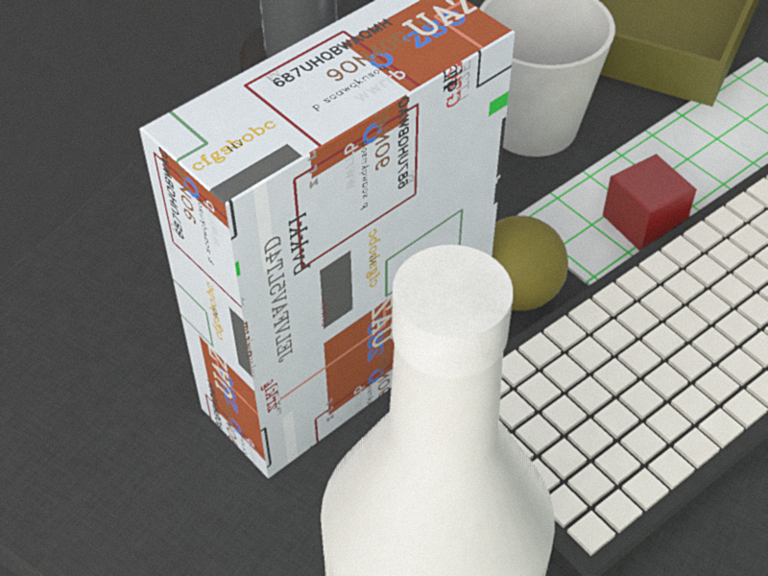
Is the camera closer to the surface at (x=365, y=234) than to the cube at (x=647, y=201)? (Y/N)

Y

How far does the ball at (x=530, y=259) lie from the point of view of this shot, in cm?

62.9 cm

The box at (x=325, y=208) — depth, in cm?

48.8 cm

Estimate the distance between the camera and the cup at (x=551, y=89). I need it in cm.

69.4 cm

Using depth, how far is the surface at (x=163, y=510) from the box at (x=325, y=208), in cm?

19.7 cm

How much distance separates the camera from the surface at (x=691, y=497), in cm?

57.3 cm

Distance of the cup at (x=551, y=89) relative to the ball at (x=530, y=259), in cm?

12.5 cm

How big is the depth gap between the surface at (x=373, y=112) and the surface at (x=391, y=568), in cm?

12.7 cm

